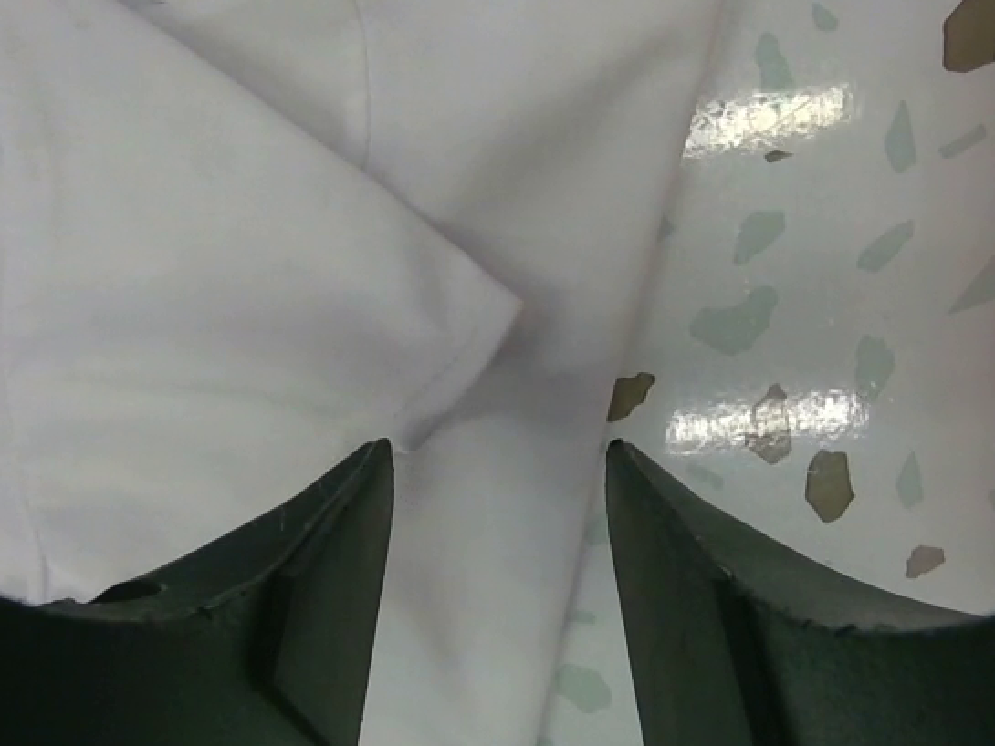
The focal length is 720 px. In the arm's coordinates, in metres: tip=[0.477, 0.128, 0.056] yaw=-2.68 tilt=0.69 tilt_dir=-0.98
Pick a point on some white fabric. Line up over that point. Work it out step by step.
White fabric: at (508, 79)
Going straight down, the gripper lands at: (516, 410)
Gap right in the picture ≈ -0.002 m
Gap up in the picture ≈ 0.083 m
Picture right, in the arm's axes = (cos(yaw), sin(yaw)) = (cos(-2.68), sin(-2.68)) = (-0.895, -0.445)
Picture up, in the arm's axes = (-sin(yaw), cos(yaw)) = (0.445, -0.895)
Move = gap right * picture right + gap up * picture up = -0.002 * (-0.895, -0.445) + 0.083 * (0.445, -0.895) = (0.039, -0.073) m
Goal = tip + move = (0.477, 0.128) + (0.039, -0.073) = (0.516, 0.055) m
Length of the move = sqrt(0.039^2 + (-0.073)^2) = 0.083 m
Lined up before moving (within 0.02 m)? 0.083 >= 0.02, so no
